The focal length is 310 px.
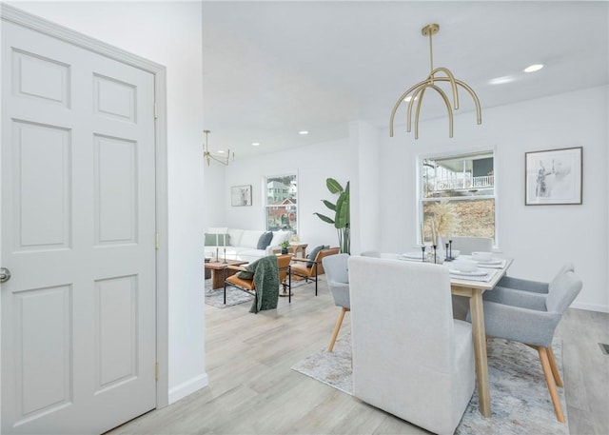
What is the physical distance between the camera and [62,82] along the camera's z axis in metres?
1.52

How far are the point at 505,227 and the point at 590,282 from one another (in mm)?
1052

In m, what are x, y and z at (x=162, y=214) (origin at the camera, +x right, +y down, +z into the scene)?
(-0.86, -0.02, 1.88)

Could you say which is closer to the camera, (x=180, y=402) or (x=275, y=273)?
(x=180, y=402)

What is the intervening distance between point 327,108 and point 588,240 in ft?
11.8

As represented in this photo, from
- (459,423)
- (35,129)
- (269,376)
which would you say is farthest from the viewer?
(269,376)

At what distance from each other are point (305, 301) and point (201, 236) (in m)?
2.51

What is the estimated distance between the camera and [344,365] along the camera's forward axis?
7.88 ft

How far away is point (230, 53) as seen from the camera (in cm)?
286

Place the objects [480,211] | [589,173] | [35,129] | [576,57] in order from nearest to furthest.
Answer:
[35,129], [576,57], [589,173], [480,211]

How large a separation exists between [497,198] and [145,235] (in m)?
4.34

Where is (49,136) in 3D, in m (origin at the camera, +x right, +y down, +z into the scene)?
(-1.22, -0.39, 1.49)

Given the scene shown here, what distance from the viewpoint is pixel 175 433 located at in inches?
66.0

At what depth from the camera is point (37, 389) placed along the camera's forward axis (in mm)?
1463

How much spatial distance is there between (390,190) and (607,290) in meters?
2.92

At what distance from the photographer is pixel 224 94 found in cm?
385

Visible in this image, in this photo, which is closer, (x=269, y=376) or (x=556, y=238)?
(x=269, y=376)

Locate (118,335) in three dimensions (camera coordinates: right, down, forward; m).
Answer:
(-1.03, 0.65, 1.72)

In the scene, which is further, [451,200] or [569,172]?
[451,200]

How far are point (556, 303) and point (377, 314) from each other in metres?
1.06

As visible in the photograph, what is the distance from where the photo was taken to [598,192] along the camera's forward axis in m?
3.62

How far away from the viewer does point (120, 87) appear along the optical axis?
67.9 inches

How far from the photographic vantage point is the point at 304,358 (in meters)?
2.55
